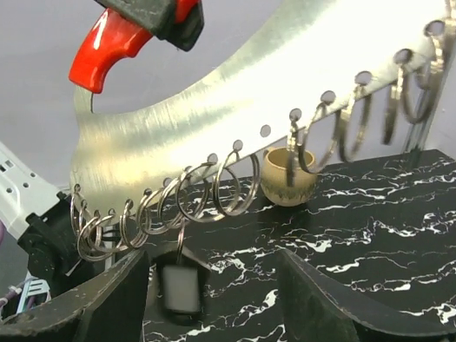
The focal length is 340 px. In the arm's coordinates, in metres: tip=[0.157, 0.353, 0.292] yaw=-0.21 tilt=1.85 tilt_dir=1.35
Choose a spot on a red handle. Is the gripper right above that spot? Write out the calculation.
Red handle: pixel (114, 39)
Spot straight below the gripper: (211, 256)
Error right in the image: about -0.036 m
Error up in the image: about 0.037 m
Image right, in the arm's axes = (cos(yaw), sin(yaw)) = (cos(-0.21), sin(-0.21)) = (0.978, -0.208)
Image up, in the arm's axes = (-sin(yaw), cos(yaw)) = (0.208, 0.978)
Move = error right * image right + error up * image up = -0.036 * (0.978, -0.208) + 0.037 * (0.208, 0.978) = (-0.028, 0.044) m
Target = tip + move = (0.157, 0.353) + (-0.028, 0.044) = (0.129, 0.397) m
Length of the move = sqrt((-0.028)^2 + 0.044^2) = 0.052 m
Lined up (within 0.02 m)? 0.052 >= 0.02, so no
